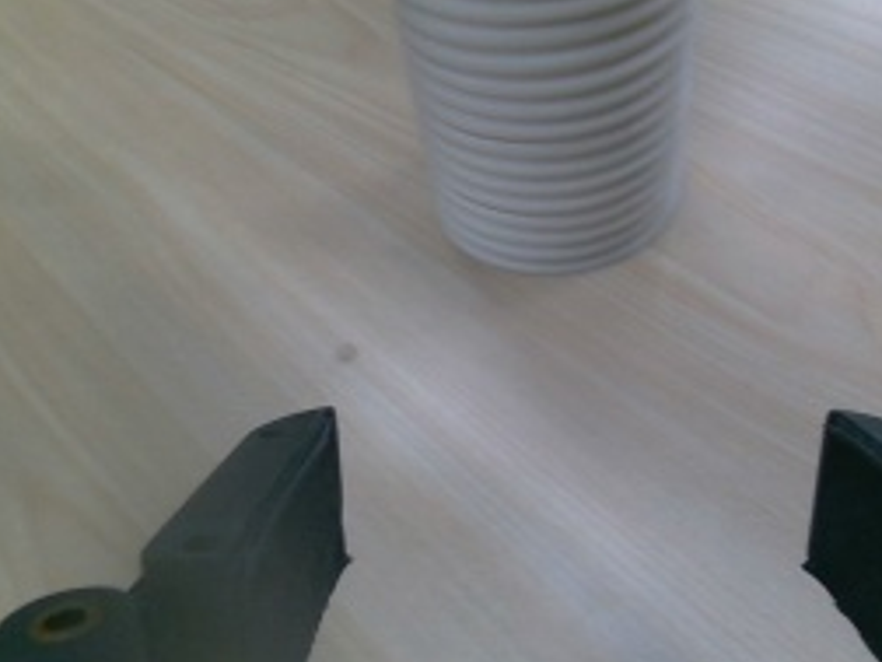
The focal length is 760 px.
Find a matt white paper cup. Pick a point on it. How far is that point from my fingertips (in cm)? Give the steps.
Where the fingertips would meet: at (569, 457), depth ≈ 11.2 cm
Matt white paper cup: at (551, 71), depth ≈ 16.0 cm
Ahead = object depth - fingertip depth = 16.0 - 11.2 = 4.8 cm
Right of the fingertips ≈ 0.0 cm
Down from the fingertips ≈ -7.8 cm
Distance = √(ahead² + right² + down²) = √(4.8² + 0.0² + (-7.8)²) = 9.2 cm
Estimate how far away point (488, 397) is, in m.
0.19
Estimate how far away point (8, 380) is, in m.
0.21
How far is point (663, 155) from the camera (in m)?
0.19
